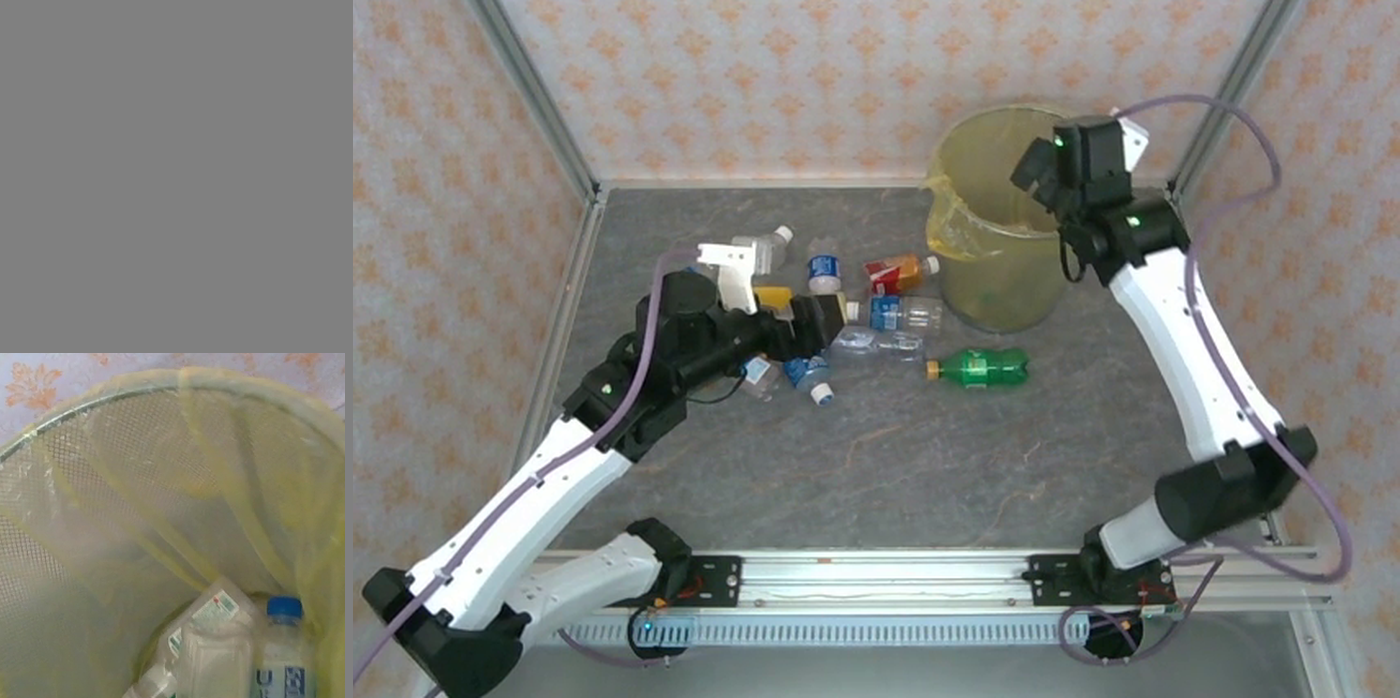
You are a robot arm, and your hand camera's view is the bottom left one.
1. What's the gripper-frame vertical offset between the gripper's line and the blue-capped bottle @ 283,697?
down: 7.8 in
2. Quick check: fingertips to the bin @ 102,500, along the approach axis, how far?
approx. 8.4 in
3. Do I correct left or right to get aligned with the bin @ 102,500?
left
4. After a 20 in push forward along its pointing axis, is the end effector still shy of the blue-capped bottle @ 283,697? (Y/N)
N
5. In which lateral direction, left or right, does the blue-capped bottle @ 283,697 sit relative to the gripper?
right
